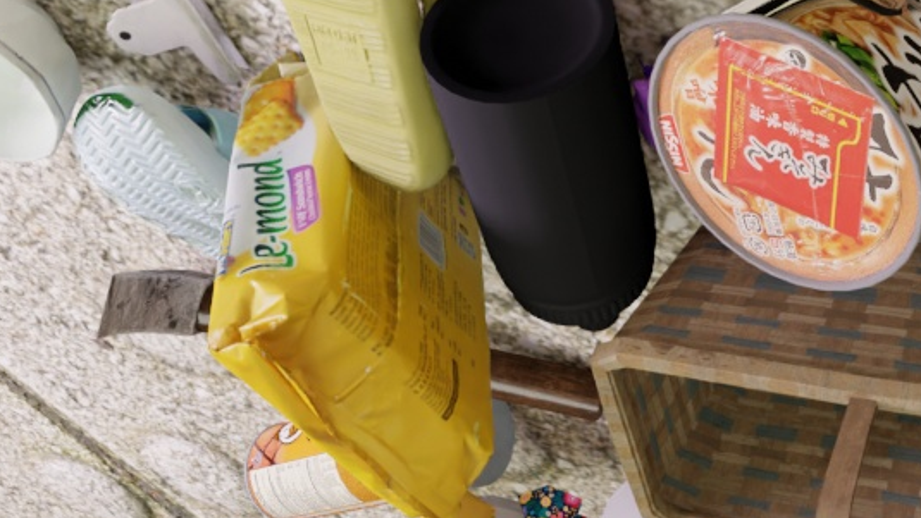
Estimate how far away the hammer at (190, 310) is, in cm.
96.3
